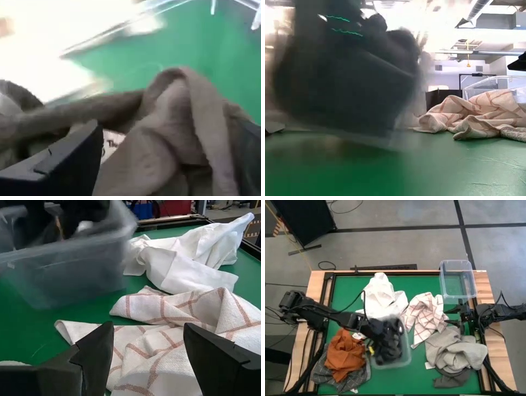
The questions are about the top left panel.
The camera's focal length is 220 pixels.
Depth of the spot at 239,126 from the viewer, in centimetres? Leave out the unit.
9.6
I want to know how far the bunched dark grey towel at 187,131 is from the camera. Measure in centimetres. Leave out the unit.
11.4
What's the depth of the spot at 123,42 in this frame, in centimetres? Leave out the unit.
32.1
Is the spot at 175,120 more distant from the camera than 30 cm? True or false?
False
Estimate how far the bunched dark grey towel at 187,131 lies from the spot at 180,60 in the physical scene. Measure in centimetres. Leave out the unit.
21.1
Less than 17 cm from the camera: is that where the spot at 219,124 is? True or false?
True
